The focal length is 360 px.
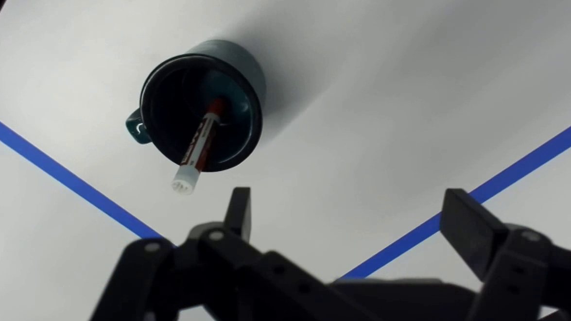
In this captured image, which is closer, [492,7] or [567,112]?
[492,7]

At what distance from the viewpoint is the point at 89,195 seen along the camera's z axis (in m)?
0.45

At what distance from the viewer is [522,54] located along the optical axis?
35.1 centimetres

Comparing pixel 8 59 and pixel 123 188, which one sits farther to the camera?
pixel 123 188

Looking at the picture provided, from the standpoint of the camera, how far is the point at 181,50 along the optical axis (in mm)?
360

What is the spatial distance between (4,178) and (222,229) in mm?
462

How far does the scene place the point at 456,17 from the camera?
33.6cm

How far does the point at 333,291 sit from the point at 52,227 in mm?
512

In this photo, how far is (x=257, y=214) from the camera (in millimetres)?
452

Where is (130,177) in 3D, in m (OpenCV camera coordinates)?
(-0.190, 0.021, 0.433)

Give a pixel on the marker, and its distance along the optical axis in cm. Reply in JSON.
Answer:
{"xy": [198, 146], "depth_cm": 30.1}

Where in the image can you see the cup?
(247,66)

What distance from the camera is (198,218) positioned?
45.8 cm

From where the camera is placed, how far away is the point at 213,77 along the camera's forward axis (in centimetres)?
36.2

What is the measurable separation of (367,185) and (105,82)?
31.5 cm

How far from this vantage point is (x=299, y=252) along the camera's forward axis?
0.48 metres

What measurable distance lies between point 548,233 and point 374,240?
21.6cm

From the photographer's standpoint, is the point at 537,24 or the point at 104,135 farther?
the point at 104,135

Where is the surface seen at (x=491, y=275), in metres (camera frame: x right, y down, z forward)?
(0.052, 0.029, 0.091)
